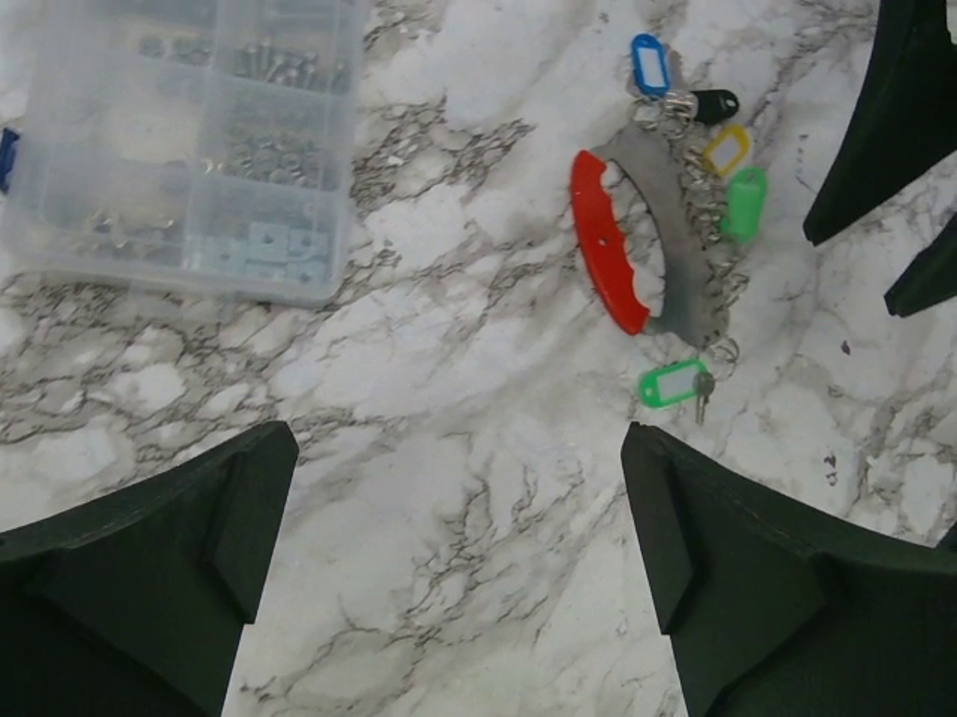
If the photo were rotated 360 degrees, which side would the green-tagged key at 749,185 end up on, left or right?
right
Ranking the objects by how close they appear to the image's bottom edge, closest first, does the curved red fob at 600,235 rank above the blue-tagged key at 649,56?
yes
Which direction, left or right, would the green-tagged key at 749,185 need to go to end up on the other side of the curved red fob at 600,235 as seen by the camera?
left
